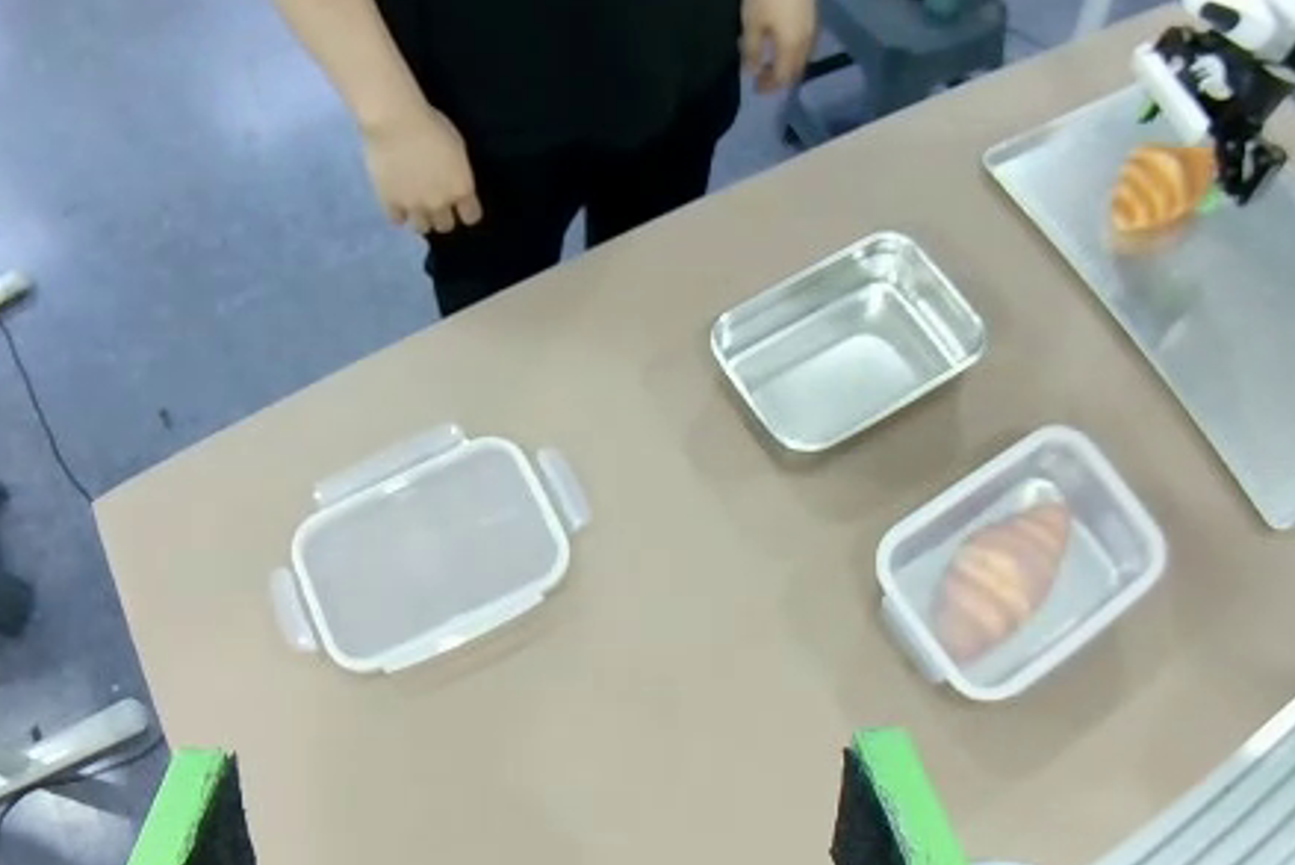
Before I do anything, I need to know how wide the lid seen at (429, 547) is.
A. 10.0 cm
B. 44.2 cm
C. 21.0 cm
D. 92.8 cm
Answer: C.
The tray seen at (1287, 355) is how far from the camera?
A. 75.2 cm
B. 126.3 cm
Answer: A.
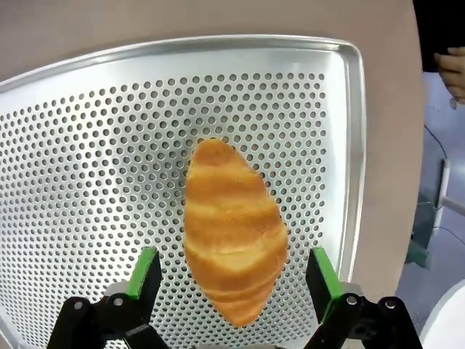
Before I do anything, I need to know how wide the croissant seen at (232, 229) is.
A. 6.5 cm
B. 9.6 cm
Answer: A.
The croissant seen at (232, 229) is how far from the camera?
A. 14.7 cm
B. 30.0 cm
C. 7.2 cm
D. 3.5 cm
Answer: A.
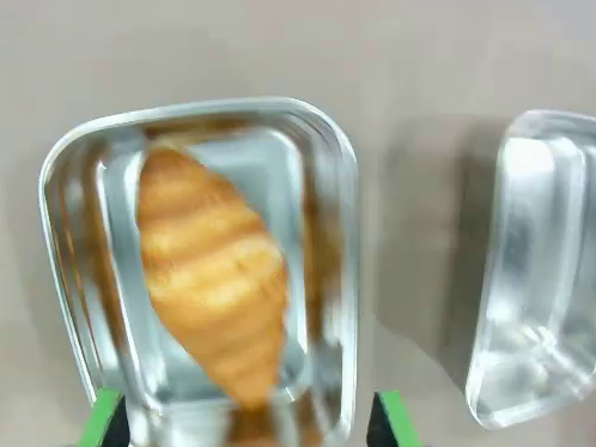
The croissant seen at (213, 283) is how far from the camera?
A. 34.3 cm
B. 10.5 cm
C. 5.8 cm
D. 19.0 cm
Answer: D.
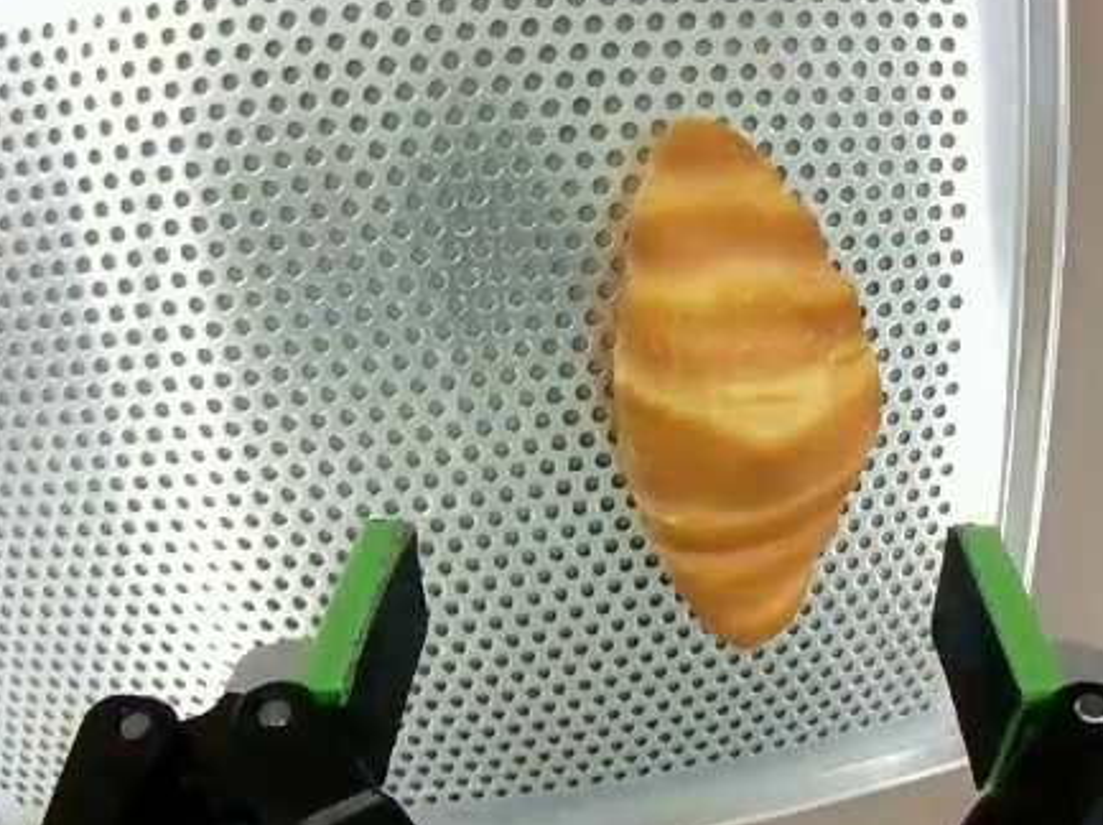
The tray seen at (245, 164) is how far from the camera?
A. 21.6 cm
B. 37.6 cm
Answer: A.
